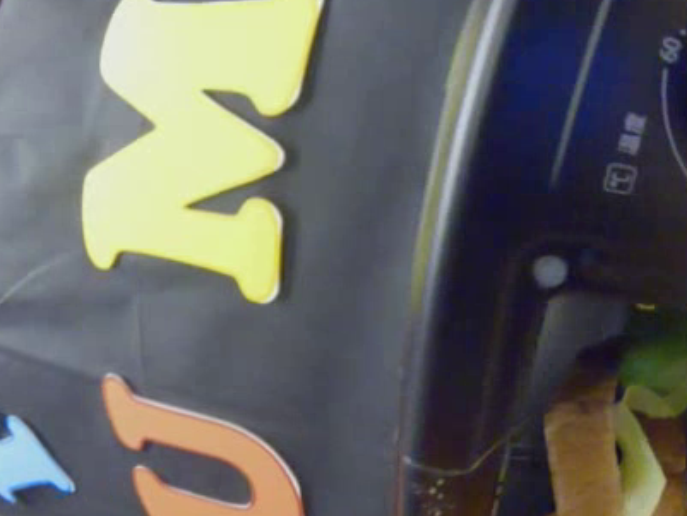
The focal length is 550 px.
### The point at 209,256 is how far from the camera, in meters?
0.593 meters

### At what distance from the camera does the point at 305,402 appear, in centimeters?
58.5 centimeters

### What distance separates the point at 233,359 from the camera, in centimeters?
60.5 centimeters

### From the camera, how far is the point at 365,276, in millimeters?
539 millimeters

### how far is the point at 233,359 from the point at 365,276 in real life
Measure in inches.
7.6 inches

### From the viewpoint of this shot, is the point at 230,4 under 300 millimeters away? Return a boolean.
False

